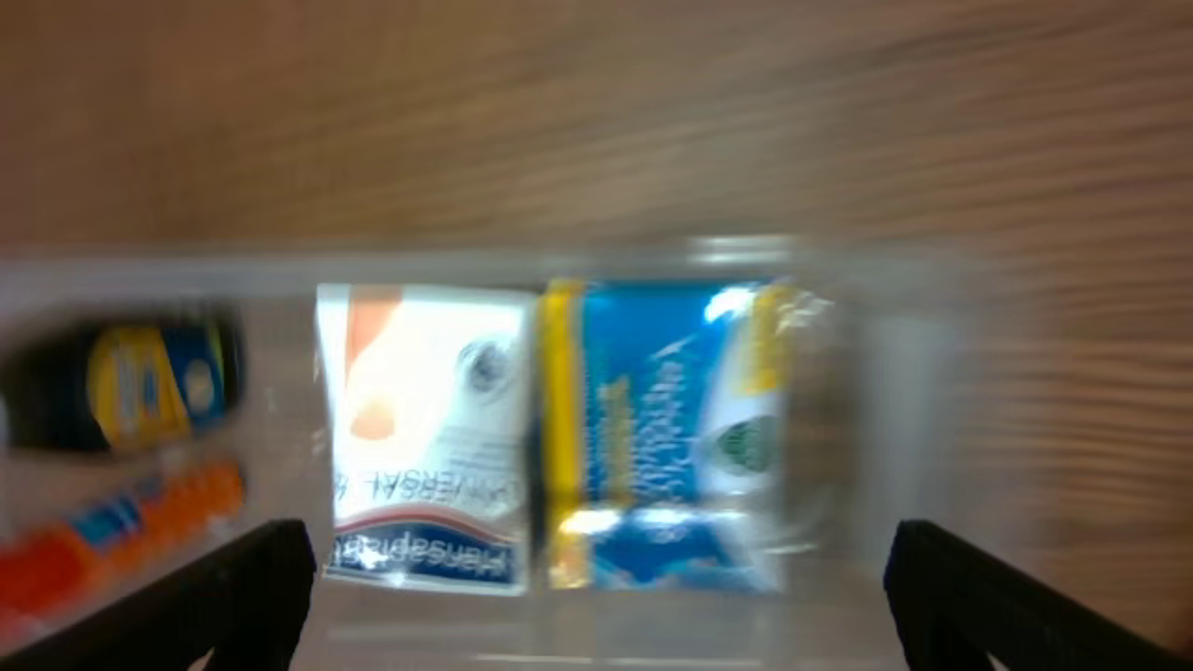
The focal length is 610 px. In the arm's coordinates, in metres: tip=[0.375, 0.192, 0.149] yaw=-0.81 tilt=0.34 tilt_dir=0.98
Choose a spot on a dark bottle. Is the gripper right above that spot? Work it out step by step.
Dark bottle: at (122, 384)
Spot straight below the gripper: (617, 405)
Gap right in the picture ≈ -0.168 m
Gap up in the picture ≈ 0.006 m
Picture right, in the arm's axes = (cos(yaw), sin(yaw)) = (cos(-0.81), sin(-0.81)) = (0.689, -0.724)
Picture up, in the arm's axes = (-sin(yaw), cos(yaw)) = (0.724, 0.689)
Move = gap right * picture right + gap up * picture up = -0.168 * (0.689, -0.724) + 0.006 * (0.724, 0.689) = (-0.111, 0.126) m
Target = tip + move = (0.375, 0.192) + (-0.111, 0.126) = (0.264, 0.318) m
Distance to move = sqrt((-0.111)^2 + 0.126^2) = 0.168 m
Lined up (within 0.02 m)? 0.168 >= 0.02, so no
